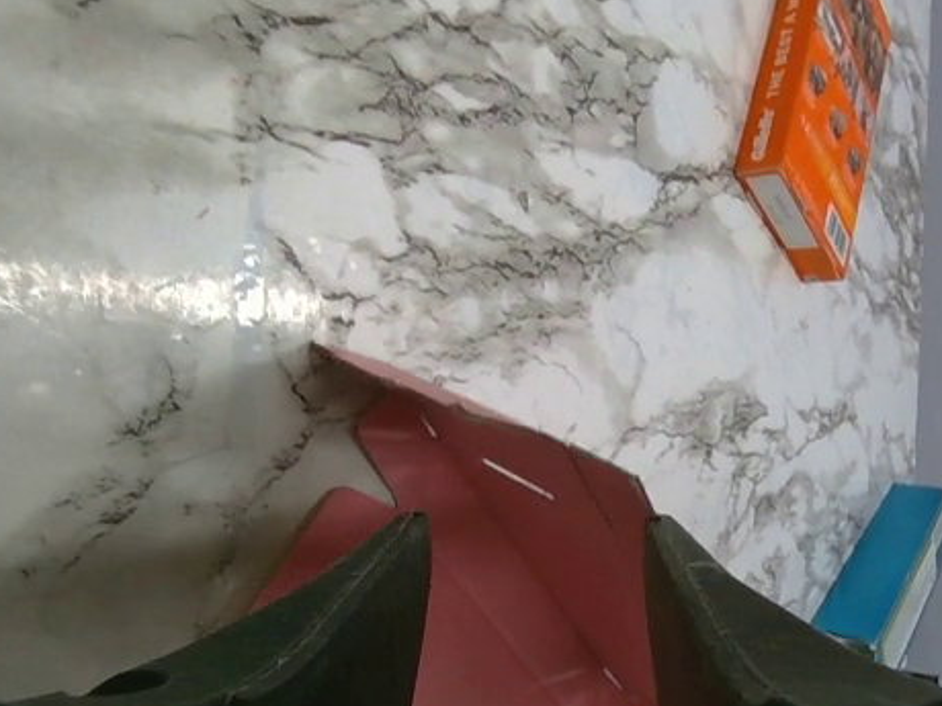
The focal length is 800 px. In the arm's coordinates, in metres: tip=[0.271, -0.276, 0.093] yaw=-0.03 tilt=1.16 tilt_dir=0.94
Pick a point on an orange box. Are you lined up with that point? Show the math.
Orange box: at (805, 144)
Spot straight below the gripper: (285, 508)
Error right in the image ≈ 0.261 m
Error up in the image ≈ 0.154 m
Image right, in the arm's axes = (cos(yaw), sin(yaw)) = (cos(-0.03), sin(-0.03)) = (1.000, -0.030)
Image up, in the arm's axes = (-sin(yaw), cos(yaw)) = (0.030, 1.000)
Move = error right × image right + error up × image up = 0.261 × (1.000, -0.030) + 0.154 × (0.030, 1.000) = (0.266, 0.146) m
New position = tip + move = (0.271, -0.276) + (0.266, 0.146) = (0.537, -0.130) m
Length of the move = √(0.266² + 0.146²) = 0.303 m
Lined up (within 0.02 m)? 0.303 ≥ 0.02, so no
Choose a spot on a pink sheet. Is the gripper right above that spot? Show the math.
Pink sheet: at (537, 645)
Spot straight below the gripper: (285, 508)
Error right in the image ≈ 0.095 m
Error up in the image ≈ -0.055 m
Image right, in the arm's axes = (cos(yaw), sin(yaw)) = (cos(-0.03), sin(-0.03)) = (1.000, -0.030)
Image up, in the arm's axes = (-sin(yaw), cos(yaw)) = (0.030, 1.000)
Move = error right × image right + error up × image up = 0.095 × (1.000, -0.030) + (-0.055) × (0.030, 1.000) = (0.093, -0.058) m
New position = tip + move = (0.271, -0.276) + (0.093, -0.058) = (0.364, -0.334) m
Length of the move = √(0.093² + (-0.058)²) = 0.110 m
Lined up (within 0.02 m)? 0.110 ≥ 0.02, so no
